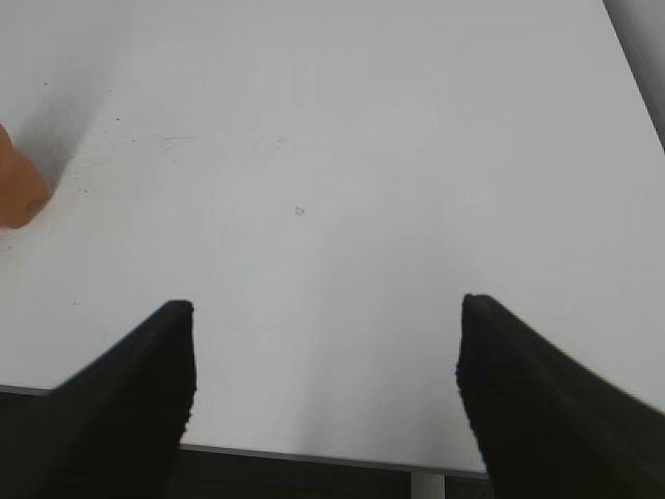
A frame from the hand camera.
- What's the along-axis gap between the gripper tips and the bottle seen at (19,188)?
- The bottle seen at (19,188) is 275 millimeters ahead.
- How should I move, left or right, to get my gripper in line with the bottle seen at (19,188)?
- The bottle seen at (19,188)? left.
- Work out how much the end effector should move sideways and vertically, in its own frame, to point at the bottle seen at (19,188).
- Shift 231 millimeters to the left and 60 millimeters down.
